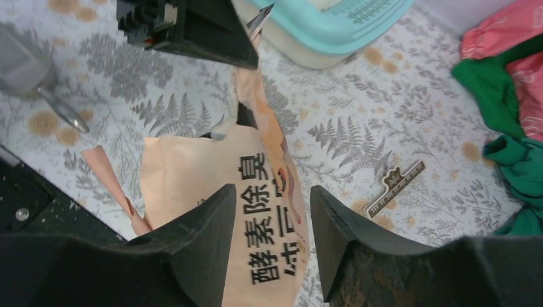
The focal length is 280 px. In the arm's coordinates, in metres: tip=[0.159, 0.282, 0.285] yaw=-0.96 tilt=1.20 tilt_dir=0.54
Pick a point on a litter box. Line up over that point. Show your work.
Litter box: pixel (317, 35)
Going straight down, the gripper lands at: (244, 226)
Gap right in the picture ≈ 0.095 m
Gap up in the picture ≈ 0.269 m
Picture right, in the arm's axes = (cos(yaw), sin(yaw)) = (cos(-0.96), sin(-0.96)) = (0.574, -0.819)
Picture up, in the arm's axes = (-sin(yaw), cos(yaw)) = (0.819, 0.574)
Move = gap right × picture right + gap up × picture up = 0.095 × (0.574, -0.819) + 0.269 × (0.819, 0.574) = (0.275, 0.077) m
New position = tip + move = (0.159, 0.282) + (0.275, 0.077) = (0.434, 0.359) m
Distance to move = √(0.275² + 0.077²) = 0.286 m
Lined up before the move (within 0.02 m)? 0.286 ≥ 0.02, so no
